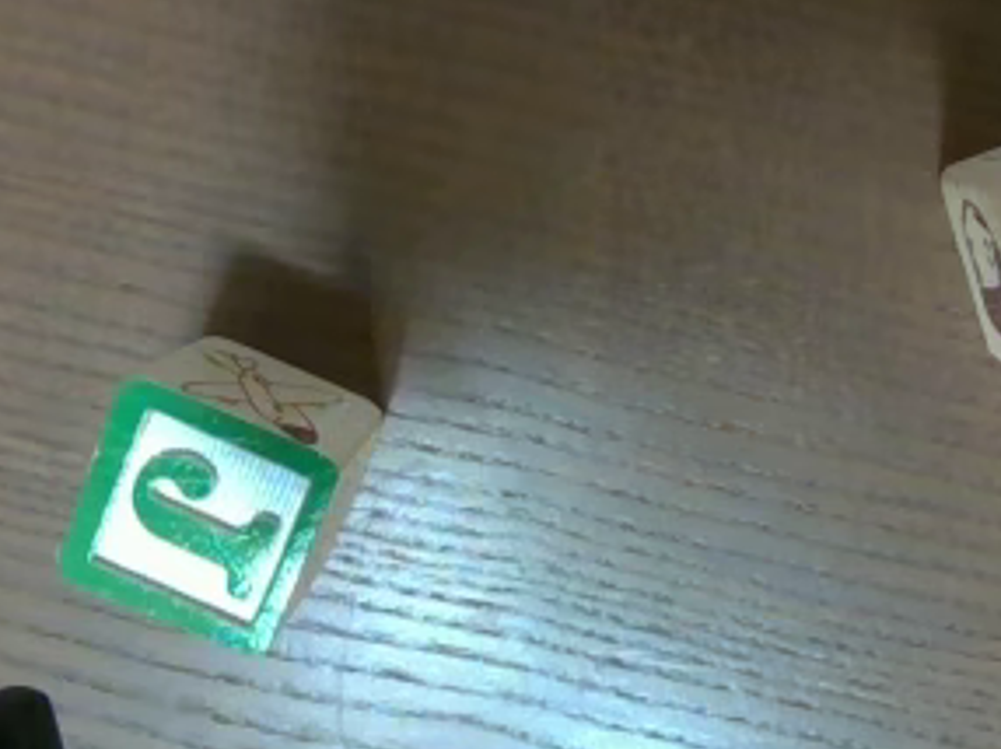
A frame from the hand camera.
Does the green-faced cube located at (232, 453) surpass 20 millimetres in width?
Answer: yes
